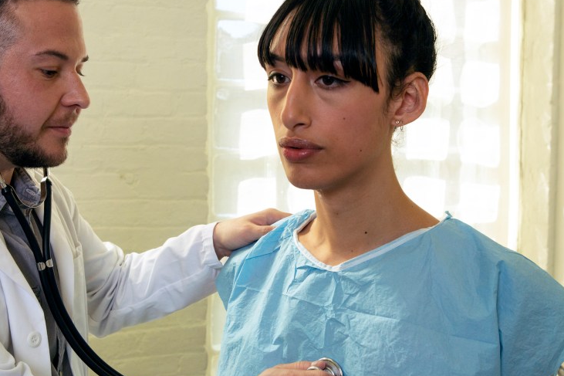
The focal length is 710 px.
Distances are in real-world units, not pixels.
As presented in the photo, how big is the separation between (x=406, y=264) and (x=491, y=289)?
0.13 meters

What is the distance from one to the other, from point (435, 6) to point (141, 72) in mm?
1219

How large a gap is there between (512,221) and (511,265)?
1984 mm

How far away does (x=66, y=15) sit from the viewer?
4.25 feet

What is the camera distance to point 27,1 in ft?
4.15

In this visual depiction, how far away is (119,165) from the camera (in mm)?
2125

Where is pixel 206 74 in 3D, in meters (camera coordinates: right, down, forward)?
(-0.24, -0.36, 2.21)

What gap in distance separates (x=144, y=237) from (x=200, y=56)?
1.92 ft

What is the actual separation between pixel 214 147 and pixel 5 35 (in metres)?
1.16

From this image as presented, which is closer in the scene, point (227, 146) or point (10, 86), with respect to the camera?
point (10, 86)

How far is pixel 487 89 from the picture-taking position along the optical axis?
112 inches

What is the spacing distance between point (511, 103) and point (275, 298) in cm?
201

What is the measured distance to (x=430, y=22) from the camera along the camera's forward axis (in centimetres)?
114

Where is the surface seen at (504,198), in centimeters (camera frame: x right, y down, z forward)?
(91, 4, 290)

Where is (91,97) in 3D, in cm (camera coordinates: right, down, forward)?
(-56, -26, 207)

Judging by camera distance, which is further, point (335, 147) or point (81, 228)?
point (81, 228)

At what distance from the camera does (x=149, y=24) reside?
2.13m

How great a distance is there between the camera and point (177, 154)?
2.19 metres

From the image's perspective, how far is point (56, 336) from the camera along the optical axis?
4.57 feet

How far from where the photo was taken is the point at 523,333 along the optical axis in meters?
1.00

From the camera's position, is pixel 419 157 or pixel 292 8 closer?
pixel 292 8

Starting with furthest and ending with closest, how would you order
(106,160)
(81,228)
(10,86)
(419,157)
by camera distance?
(419,157) > (106,160) > (81,228) > (10,86)

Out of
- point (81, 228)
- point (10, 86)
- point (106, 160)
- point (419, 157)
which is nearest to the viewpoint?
point (10, 86)
